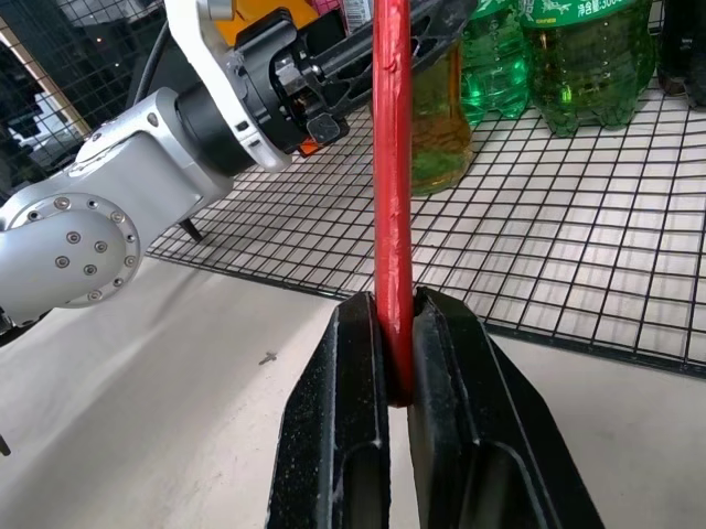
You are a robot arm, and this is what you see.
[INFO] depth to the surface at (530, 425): 6 centimetres
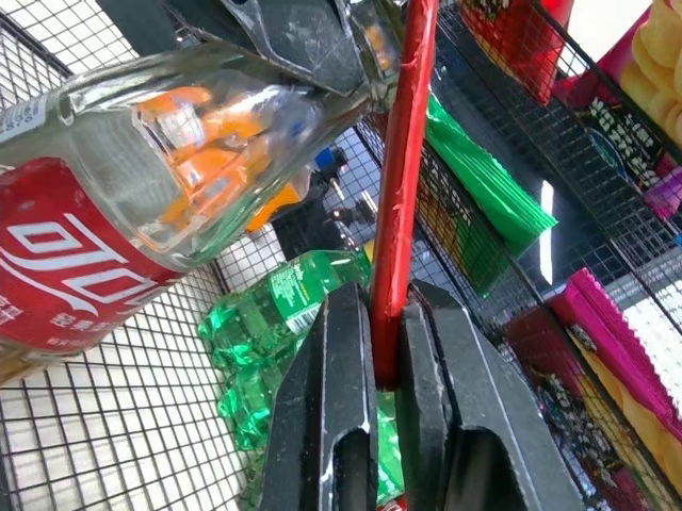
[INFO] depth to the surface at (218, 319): 33 centimetres
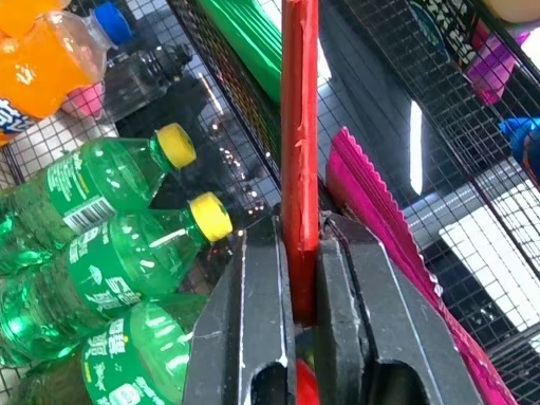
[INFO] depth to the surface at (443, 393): 6 centimetres
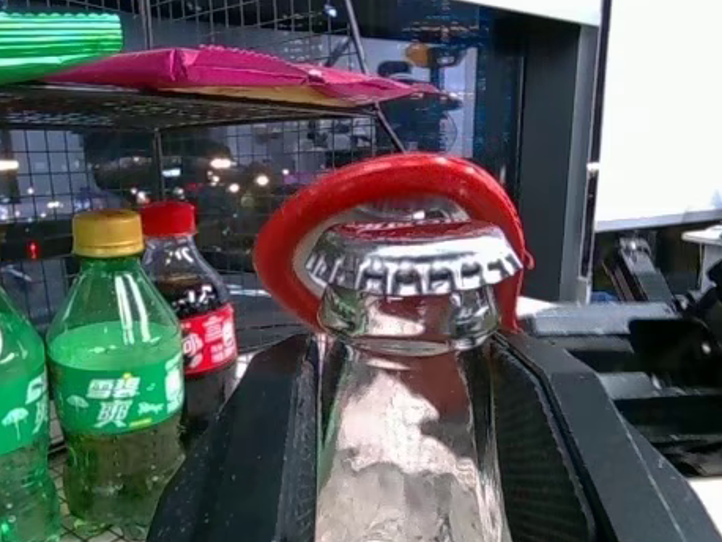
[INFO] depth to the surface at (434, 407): 9 centimetres
